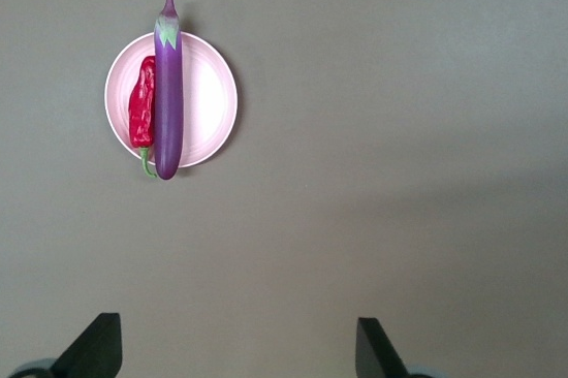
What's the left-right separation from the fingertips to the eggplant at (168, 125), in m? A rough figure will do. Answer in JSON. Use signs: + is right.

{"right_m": -0.12}

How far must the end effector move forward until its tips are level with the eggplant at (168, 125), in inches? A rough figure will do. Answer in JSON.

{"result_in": 16}

